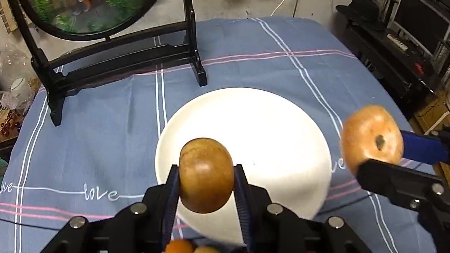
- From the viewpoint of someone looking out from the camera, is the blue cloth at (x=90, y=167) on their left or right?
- Left
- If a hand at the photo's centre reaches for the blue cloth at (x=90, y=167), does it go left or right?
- Left
